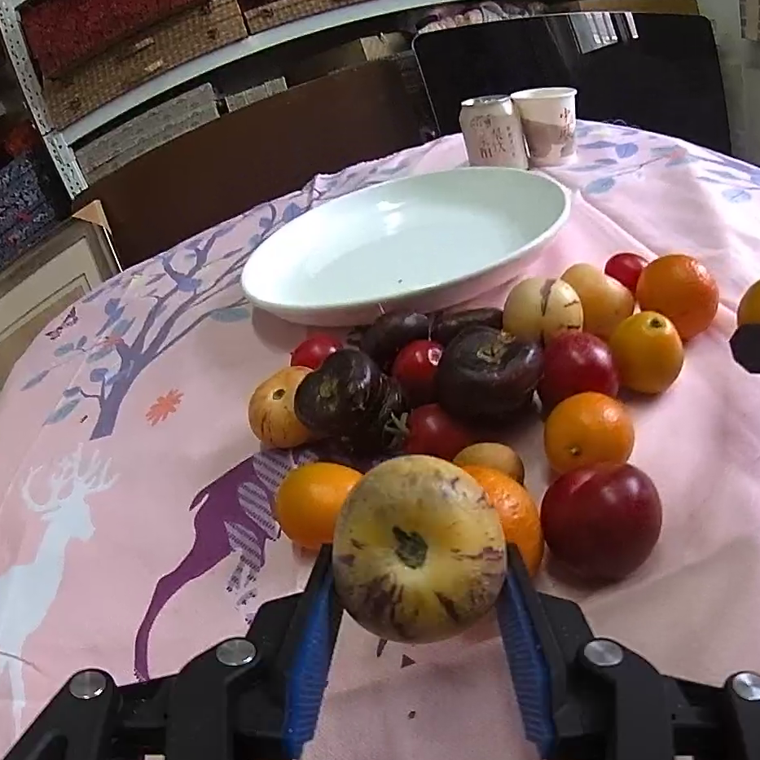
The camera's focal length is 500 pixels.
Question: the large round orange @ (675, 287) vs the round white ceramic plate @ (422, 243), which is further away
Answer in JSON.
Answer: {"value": "round white ceramic plate"}

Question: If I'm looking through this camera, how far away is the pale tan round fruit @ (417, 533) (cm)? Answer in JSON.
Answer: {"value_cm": 9.8}

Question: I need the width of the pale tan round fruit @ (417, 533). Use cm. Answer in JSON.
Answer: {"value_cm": 3.6}

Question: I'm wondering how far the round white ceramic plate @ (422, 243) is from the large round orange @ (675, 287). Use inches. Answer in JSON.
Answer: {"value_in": 8.7}

